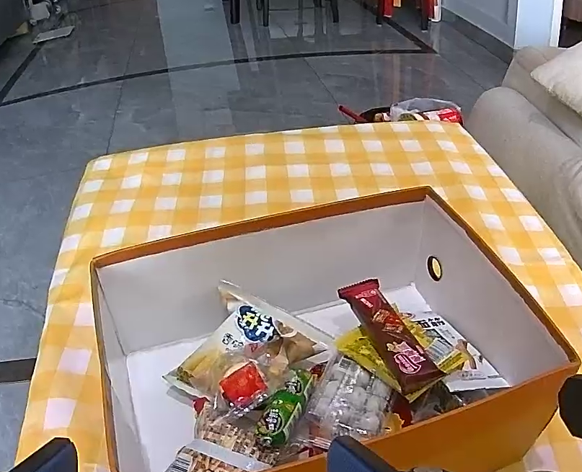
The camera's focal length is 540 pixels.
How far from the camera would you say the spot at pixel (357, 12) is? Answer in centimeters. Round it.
Roughly 299cm.
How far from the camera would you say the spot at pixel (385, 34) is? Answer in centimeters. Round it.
Roughly 263cm.
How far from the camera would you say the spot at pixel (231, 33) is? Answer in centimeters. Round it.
Roughly 270cm.
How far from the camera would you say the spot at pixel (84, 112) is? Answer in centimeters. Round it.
Roughly 196cm.
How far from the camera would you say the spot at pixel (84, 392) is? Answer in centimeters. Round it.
Roughly 42cm.
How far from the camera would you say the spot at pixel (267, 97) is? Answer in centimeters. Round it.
Roughly 197cm.
